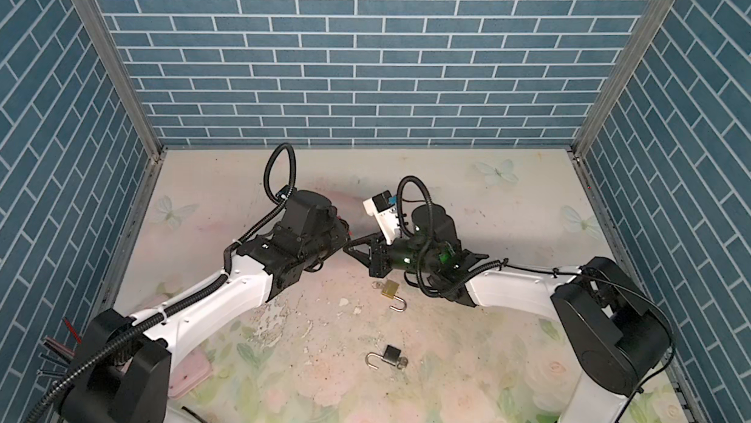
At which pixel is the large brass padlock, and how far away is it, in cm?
(390, 288), 96.1 cm
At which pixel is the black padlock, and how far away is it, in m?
(393, 355), 0.868 m
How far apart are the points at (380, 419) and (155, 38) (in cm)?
92.6
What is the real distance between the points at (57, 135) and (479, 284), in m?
0.81
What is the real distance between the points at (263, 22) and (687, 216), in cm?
96.1
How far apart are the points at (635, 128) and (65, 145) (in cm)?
124.7
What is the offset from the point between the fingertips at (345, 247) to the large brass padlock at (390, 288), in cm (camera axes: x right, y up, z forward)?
9.4, -10.2, 9.1
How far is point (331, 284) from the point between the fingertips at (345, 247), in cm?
14.7
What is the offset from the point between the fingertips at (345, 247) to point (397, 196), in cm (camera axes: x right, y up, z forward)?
9.2, 10.0, -9.0
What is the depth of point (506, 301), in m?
0.63
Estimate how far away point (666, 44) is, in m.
0.95
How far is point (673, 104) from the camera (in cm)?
92.6
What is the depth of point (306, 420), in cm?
80.5
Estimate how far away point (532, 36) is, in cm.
101.0
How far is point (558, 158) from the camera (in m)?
1.24
